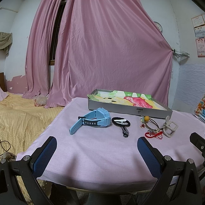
the chunky light-blue plastic watch at [94, 121] z-depth: 9.1 in
the point at [104, 77] z-depth: 43.9 in
the point at [52, 77] z-depth: 51.2 in
the point at [144, 92] z-depth: 45.1 in
the point at [137, 178] z-depth: 4.3 in
the point at [117, 87] z-depth: 45.2 in
the point at [46, 100] camera depth: 43.5 in
